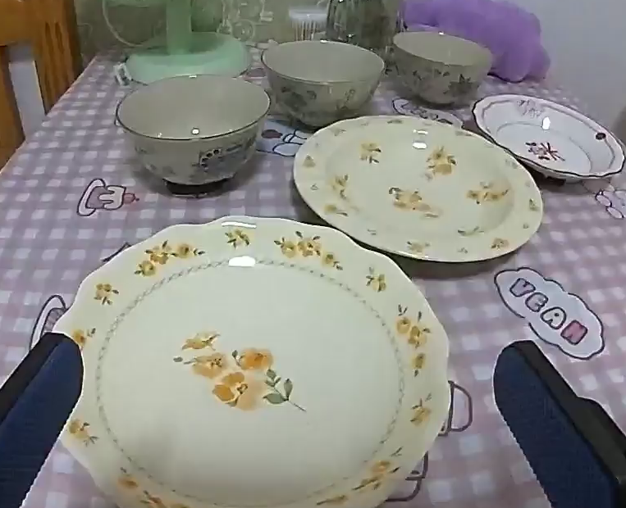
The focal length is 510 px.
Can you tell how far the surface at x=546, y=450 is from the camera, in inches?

3.3 in

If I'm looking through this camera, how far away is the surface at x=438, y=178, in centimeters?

44.3 cm

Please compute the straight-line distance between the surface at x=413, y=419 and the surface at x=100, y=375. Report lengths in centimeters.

16.8 cm

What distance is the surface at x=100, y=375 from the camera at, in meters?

0.256 m

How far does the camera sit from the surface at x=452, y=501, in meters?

0.233 m

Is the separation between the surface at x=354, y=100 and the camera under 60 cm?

Yes

